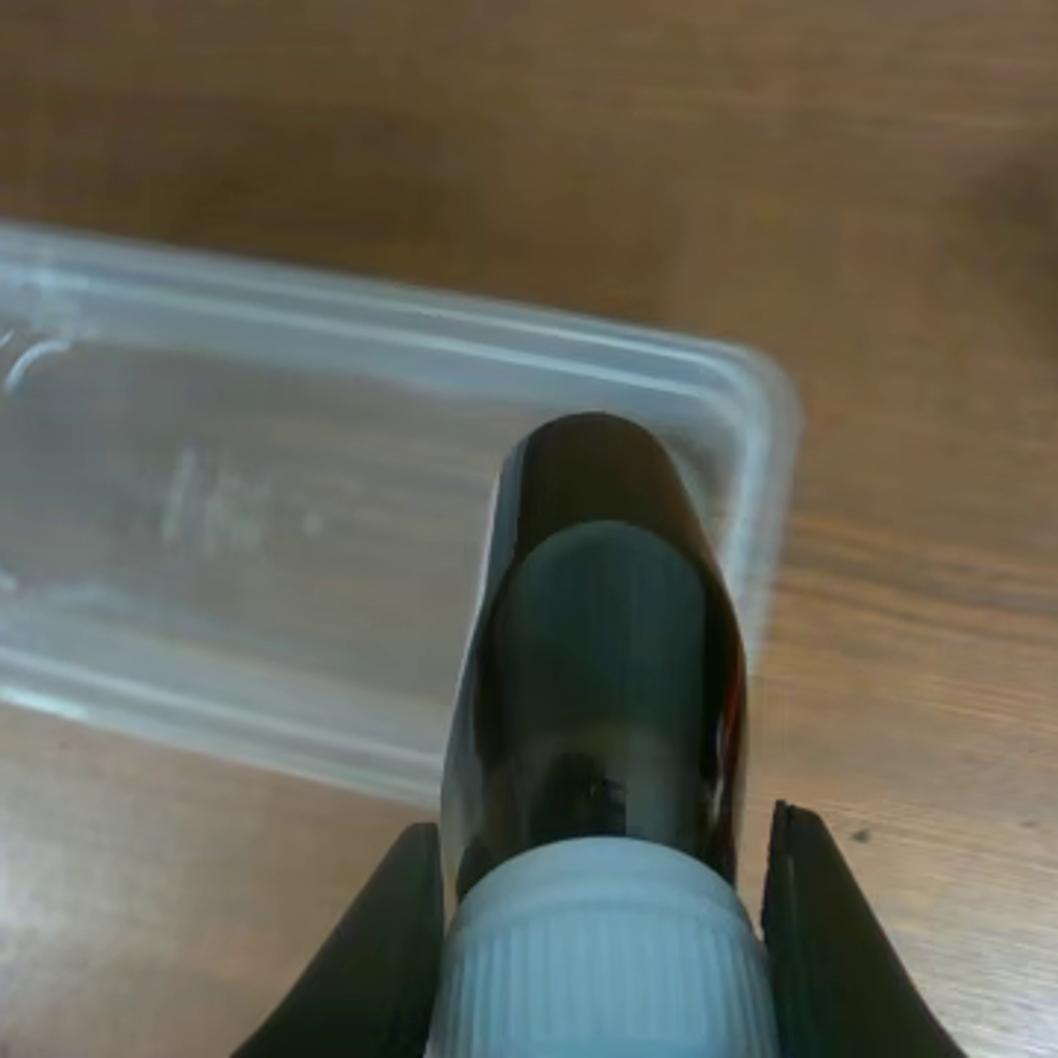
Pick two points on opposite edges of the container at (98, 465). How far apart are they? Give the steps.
True size ~ 18.7 cm
Edges: (193, 747), (276, 269)
Size in pixels = sqrt((276 - 193)**2 + (747 - 269)**2) = 485 px
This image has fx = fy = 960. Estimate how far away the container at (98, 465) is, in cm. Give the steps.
Depth = focal length * true size / size in pixels = 960 * 18.7 / 485 = 37.0 cm
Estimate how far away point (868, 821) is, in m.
0.324
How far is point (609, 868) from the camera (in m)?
0.075
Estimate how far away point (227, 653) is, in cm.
36.3
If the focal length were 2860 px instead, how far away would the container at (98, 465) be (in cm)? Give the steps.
Depth = focal length * true size / size in pixels = 2860 * 18.7 / 485 = 110.3 cm
